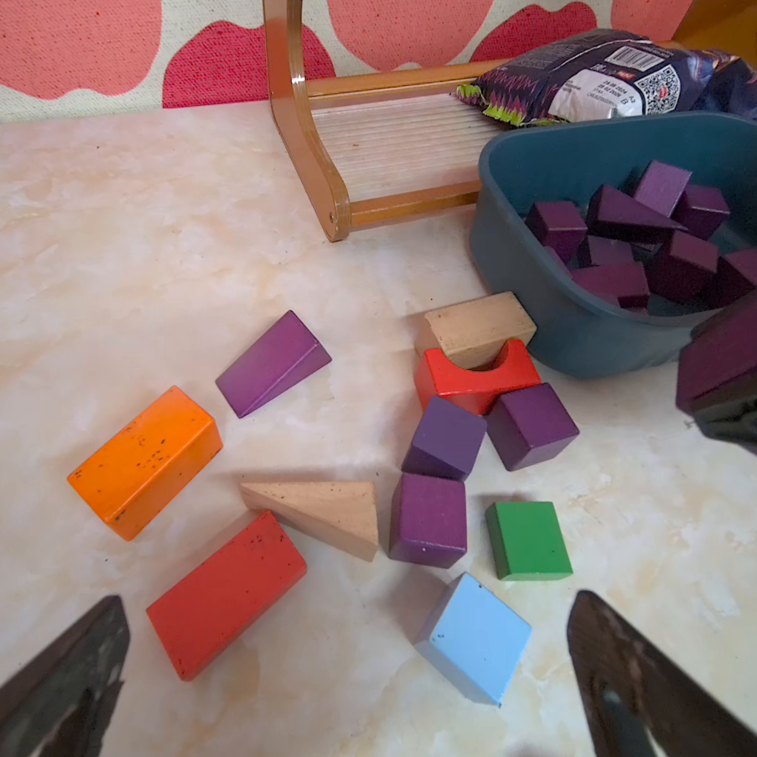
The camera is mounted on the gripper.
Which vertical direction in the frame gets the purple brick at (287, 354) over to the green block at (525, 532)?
down

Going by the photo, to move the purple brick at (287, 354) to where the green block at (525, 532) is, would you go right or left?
right

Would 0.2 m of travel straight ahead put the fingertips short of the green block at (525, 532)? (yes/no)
no

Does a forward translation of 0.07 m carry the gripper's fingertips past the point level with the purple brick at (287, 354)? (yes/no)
no

